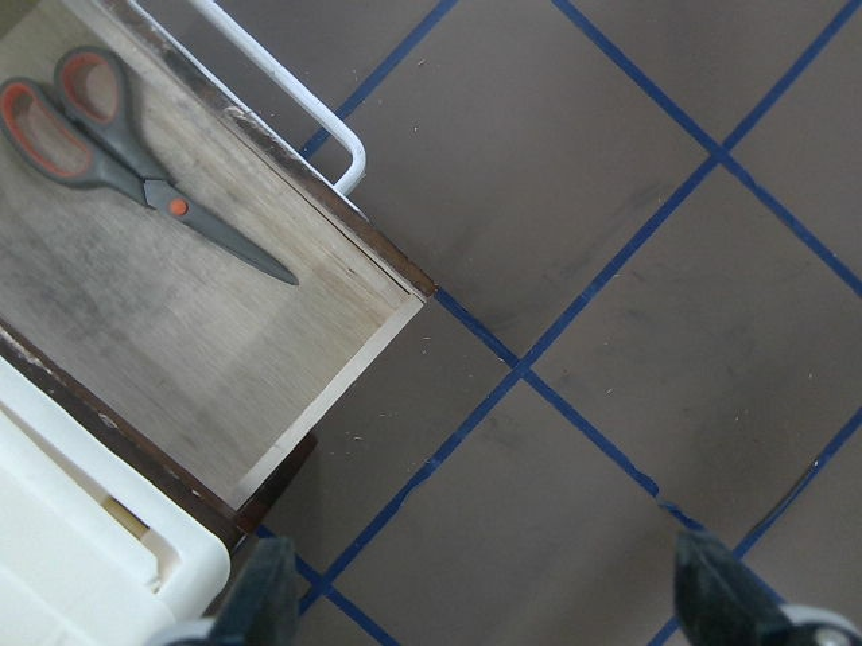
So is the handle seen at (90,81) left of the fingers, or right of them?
left

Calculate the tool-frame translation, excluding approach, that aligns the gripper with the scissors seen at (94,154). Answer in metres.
left 0.209 meters, up 0.135 meters

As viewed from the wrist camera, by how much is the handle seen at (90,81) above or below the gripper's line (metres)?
up 0.180 meters

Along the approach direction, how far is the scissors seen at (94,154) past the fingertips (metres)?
roughly 0.213 meters

